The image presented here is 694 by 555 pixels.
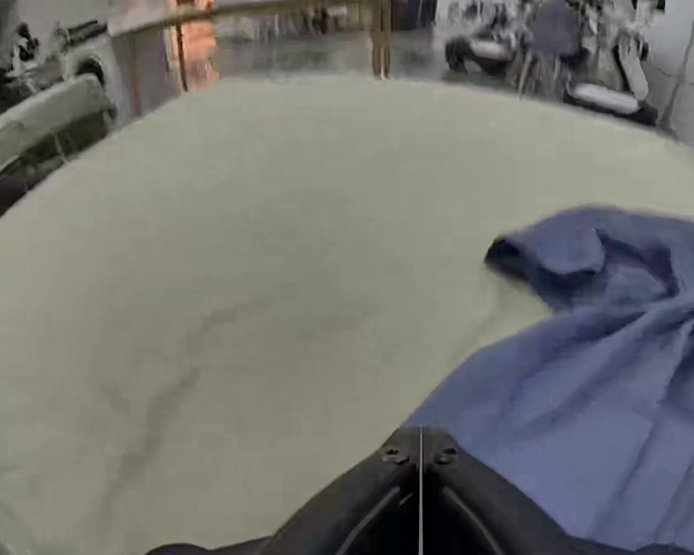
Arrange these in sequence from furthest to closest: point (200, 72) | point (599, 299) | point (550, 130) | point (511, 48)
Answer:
point (200, 72), point (511, 48), point (550, 130), point (599, 299)

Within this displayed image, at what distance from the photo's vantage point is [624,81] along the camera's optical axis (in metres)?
1.704

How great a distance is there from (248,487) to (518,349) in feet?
0.587

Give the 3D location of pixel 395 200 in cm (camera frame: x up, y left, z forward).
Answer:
(8.5, -5.2, 37.6)

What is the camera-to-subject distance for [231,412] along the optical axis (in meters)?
0.203

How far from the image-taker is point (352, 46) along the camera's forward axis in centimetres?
462.4

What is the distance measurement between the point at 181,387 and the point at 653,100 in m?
4.051

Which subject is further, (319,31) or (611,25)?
(319,31)

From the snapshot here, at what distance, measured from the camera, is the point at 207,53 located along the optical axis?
5.187 meters

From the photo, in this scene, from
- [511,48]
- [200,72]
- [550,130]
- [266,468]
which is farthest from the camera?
[200,72]

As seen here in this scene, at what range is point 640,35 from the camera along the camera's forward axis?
1.296 meters

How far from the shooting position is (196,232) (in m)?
0.354

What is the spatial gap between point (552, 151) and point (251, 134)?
1.700ft

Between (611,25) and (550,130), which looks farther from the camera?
(611,25)

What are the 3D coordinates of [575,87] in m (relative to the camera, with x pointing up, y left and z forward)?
(1.362, -1.527, 1.830)

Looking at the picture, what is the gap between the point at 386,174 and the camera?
42.2 cm

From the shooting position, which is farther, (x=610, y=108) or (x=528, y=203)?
(x=610, y=108)

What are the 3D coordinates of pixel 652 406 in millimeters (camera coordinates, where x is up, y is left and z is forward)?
(-81, -180, 145)

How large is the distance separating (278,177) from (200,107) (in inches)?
20.36

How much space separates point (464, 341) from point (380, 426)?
0.281 ft

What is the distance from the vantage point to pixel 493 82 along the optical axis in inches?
112.44

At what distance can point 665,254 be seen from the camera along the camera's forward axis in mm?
229

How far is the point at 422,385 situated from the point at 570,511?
0.115 meters
